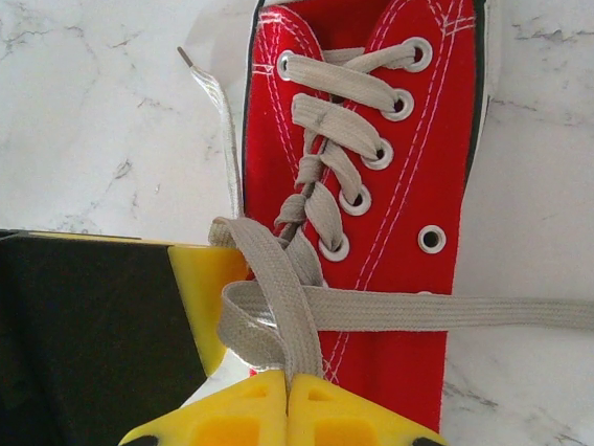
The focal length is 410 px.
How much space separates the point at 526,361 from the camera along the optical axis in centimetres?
14.0

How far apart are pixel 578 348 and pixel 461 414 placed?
4.5 centimetres

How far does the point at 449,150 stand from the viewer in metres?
0.125

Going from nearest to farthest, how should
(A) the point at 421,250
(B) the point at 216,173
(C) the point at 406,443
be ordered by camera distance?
(C) the point at 406,443, (A) the point at 421,250, (B) the point at 216,173

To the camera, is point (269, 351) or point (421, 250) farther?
point (421, 250)

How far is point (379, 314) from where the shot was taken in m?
0.116

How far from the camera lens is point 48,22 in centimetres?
25.6

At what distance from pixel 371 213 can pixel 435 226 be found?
0.019 meters

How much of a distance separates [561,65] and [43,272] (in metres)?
0.166

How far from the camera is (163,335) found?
0.311ft

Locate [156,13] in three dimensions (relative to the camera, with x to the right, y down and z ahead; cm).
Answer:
(-7.5, -11.2, 21.9)

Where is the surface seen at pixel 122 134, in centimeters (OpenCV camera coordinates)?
(-9.5, -4.8, 22.4)

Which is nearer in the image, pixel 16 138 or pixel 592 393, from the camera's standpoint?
pixel 592 393

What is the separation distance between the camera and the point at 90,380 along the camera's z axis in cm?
8.3

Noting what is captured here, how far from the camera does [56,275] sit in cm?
8.1

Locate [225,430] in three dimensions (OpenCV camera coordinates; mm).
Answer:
(-13, 37, 71)

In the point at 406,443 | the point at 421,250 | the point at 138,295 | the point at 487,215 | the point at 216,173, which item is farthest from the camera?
the point at 216,173

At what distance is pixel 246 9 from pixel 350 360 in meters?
0.165

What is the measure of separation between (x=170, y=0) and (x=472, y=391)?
229 mm

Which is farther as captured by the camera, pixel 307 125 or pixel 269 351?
pixel 307 125

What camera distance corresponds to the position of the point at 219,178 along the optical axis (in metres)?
0.196

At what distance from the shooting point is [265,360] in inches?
4.05

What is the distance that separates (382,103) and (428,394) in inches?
3.52
